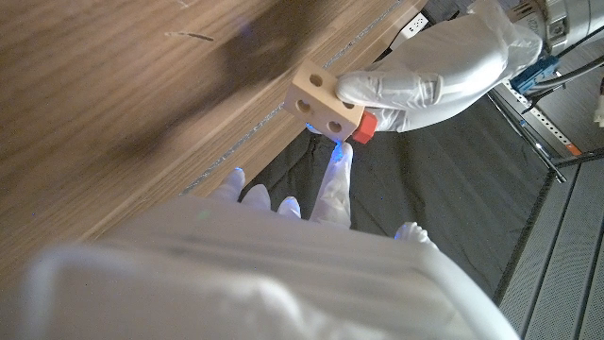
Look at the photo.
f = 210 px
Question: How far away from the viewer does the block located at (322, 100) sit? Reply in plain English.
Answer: Around 156 millimeters.

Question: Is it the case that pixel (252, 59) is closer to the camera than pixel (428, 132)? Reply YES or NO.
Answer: YES

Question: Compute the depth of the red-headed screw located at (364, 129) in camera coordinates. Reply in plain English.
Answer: About 168 millimeters from the camera.

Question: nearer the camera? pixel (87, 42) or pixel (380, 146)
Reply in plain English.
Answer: Pixel (87, 42) is nearer the lens.

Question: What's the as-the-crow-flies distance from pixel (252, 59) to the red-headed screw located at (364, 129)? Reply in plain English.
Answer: Close to 128 millimeters.

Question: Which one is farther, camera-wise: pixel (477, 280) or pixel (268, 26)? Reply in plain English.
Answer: Pixel (477, 280) is more distant.

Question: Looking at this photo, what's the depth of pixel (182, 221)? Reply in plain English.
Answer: Looks like 65 millimeters.

